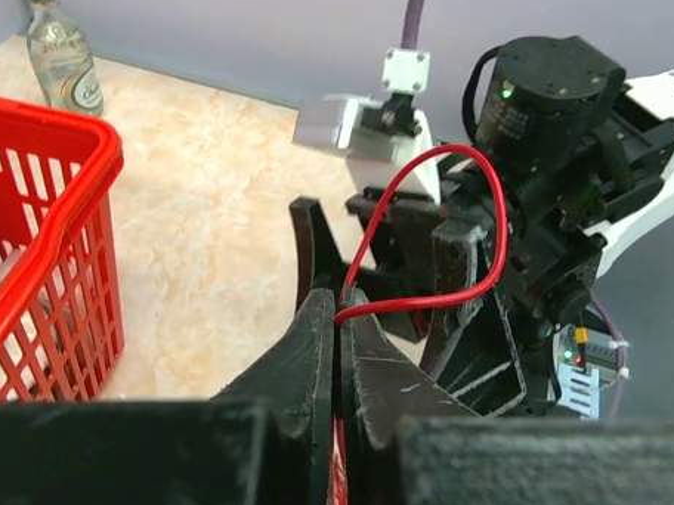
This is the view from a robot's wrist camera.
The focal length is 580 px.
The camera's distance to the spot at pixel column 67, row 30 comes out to 62 centimeters.
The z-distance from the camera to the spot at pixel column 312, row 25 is 75 centimeters.
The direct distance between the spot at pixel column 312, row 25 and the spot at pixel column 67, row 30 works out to 30 centimeters.
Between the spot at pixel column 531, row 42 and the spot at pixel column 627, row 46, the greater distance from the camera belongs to the spot at pixel column 627, row 46.
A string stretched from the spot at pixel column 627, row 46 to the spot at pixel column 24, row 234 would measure 64 centimeters.
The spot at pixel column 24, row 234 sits 44 centimeters from the camera.
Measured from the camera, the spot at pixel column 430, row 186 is 29 centimeters away.
